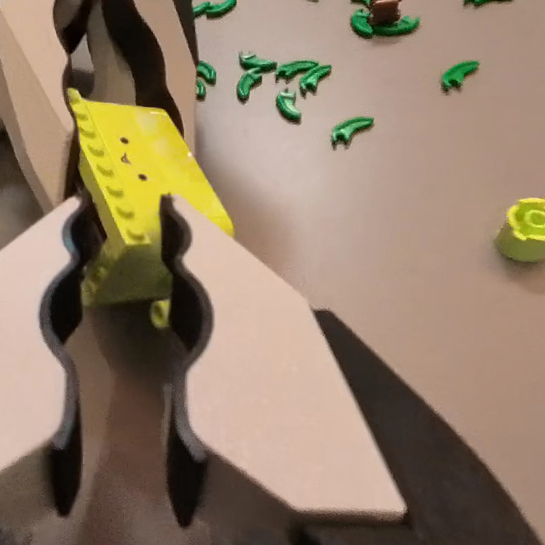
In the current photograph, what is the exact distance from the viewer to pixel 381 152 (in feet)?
0.744

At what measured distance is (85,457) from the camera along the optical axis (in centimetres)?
16.4

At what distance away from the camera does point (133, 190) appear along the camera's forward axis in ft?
0.486

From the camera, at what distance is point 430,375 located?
0.595 feet

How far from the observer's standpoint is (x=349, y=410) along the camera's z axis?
82 millimetres

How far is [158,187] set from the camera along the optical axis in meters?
0.155

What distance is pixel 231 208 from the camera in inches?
8.41
